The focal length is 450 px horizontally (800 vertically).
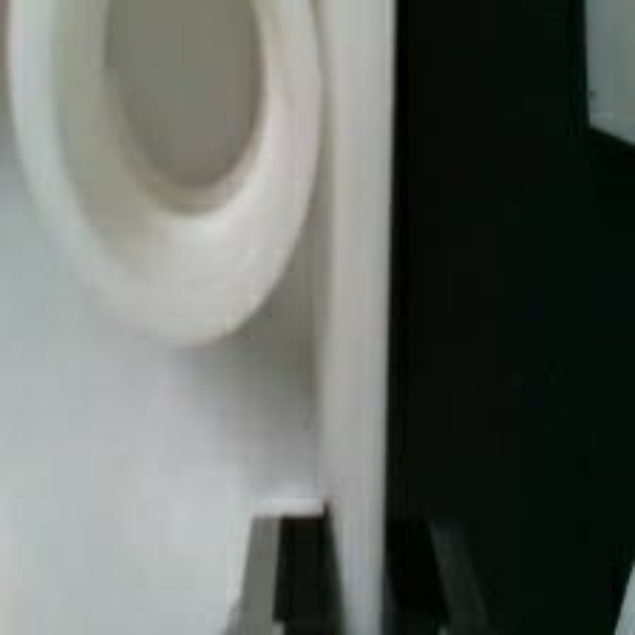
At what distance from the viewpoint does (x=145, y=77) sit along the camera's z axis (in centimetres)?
7.3

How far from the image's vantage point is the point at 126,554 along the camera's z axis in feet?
0.25

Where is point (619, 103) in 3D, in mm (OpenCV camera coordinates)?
(63, -25, 95)

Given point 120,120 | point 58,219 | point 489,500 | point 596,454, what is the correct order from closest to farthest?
1. point 58,219
2. point 120,120
3. point 489,500
4. point 596,454

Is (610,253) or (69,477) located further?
(610,253)

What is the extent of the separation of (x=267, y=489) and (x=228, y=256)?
0.092 feet

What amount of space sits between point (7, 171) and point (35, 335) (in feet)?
0.05

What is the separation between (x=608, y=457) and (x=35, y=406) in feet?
0.42

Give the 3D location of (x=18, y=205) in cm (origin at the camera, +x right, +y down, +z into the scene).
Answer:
(-4.3, -0.9, 6.4)

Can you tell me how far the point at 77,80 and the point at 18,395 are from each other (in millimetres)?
30

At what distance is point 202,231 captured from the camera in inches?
2.58

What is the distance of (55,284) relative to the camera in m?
0.07

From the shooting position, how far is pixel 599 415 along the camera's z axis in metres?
0.11

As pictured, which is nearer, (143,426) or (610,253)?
(143,426)

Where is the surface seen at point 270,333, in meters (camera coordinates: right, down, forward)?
(-0.009, 0.002, 0.074)

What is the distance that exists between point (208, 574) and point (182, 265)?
0.04m

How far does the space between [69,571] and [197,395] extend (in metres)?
0.03

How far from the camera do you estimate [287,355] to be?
75mm

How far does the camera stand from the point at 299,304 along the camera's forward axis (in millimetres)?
74

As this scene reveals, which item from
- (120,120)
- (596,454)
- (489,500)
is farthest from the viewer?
(596,454)

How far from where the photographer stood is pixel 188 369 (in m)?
0.07

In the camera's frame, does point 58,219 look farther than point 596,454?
No

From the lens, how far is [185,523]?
78mm
